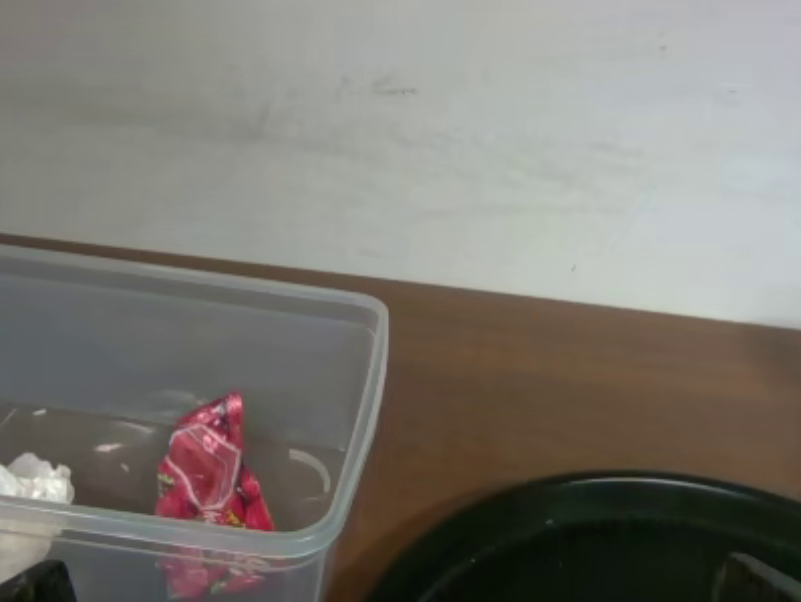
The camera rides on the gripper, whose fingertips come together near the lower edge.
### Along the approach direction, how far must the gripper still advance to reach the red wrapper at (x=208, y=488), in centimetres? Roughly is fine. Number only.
21

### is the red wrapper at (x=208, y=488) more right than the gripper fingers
Nope.

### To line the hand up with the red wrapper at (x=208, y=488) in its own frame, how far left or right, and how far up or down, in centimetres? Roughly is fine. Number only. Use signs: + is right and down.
(-10, 14)

